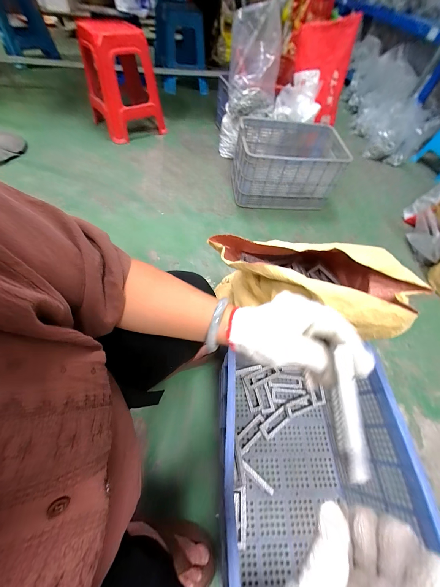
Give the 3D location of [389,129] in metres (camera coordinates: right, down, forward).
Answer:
(1.294, -1.251, 1.660)

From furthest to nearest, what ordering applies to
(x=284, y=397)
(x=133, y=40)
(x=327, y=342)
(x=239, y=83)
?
(x=239, y=83)
(x=133, y=40)
(x=284, y=397)
(x=327, y=342)

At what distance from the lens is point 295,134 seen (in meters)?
1.204

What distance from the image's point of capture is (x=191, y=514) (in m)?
0.556

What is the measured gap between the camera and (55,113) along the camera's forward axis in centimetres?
162.1

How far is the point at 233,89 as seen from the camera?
1339mm

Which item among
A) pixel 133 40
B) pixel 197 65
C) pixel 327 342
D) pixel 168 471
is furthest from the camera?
pixel 197 65

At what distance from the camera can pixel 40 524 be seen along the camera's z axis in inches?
5.75

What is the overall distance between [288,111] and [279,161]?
0.580 meters

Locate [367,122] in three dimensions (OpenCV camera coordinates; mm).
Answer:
(1335, -1545, 1968)

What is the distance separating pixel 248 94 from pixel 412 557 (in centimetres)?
175.9

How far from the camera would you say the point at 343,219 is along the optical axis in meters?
1.288

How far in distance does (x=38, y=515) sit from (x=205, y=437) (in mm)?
589

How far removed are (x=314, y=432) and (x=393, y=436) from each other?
0.825 feet

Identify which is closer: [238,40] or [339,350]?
[339,350]

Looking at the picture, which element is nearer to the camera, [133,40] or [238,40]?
[133,40]

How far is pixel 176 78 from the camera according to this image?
2082 mm

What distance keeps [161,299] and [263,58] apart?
166.7cm

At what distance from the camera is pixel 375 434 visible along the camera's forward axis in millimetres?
493

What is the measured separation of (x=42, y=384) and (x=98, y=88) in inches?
71.70

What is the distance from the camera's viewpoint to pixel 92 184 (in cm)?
131.1

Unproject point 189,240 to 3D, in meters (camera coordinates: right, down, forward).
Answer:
(-0.146, -0.257, 1.049)

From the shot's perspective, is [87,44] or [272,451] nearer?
[272,451]
